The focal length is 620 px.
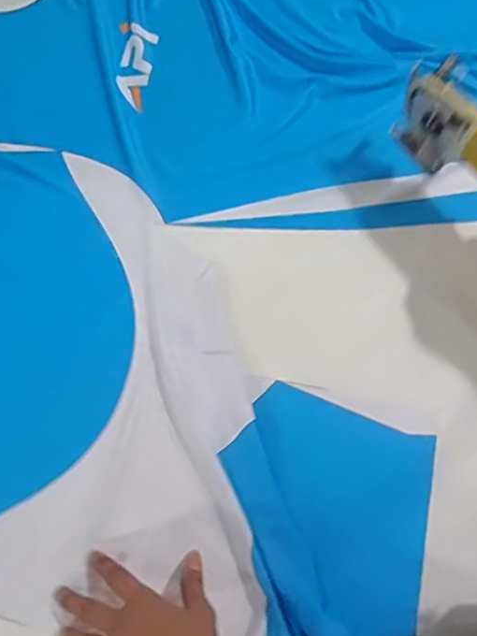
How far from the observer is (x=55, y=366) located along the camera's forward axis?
0.656 m

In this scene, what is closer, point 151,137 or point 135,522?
point 135,522

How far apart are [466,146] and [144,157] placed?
340 millimetres

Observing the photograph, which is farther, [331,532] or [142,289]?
[142,289]

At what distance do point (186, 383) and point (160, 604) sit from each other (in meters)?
0.194

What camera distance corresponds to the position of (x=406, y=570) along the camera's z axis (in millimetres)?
563

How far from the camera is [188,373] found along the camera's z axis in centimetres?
61.0

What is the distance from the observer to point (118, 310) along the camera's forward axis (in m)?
0.670

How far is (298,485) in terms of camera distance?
57.7cm

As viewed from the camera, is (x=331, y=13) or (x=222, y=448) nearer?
(x=222, y=448)

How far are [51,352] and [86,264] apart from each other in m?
0.098

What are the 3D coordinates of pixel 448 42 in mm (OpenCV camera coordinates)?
(234, -307, 666)

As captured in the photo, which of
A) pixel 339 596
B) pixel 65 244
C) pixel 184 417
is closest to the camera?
pixel 339 596

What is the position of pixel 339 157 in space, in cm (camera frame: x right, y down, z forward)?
(10.8, -17.2, 65.3)

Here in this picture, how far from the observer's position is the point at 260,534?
56.3 centimetres

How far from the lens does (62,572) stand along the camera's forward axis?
0.587 meters

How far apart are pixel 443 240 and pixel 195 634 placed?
17.29 inches

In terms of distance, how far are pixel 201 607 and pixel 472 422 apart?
0.303 m

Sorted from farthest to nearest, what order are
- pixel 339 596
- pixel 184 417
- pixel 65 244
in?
pixel 65 244 > pixel 184 417 > pixel 339 596

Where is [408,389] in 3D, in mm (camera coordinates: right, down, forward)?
(168, 71, 603)

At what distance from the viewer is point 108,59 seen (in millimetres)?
713

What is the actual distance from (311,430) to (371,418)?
0.060 metres

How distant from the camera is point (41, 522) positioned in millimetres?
604
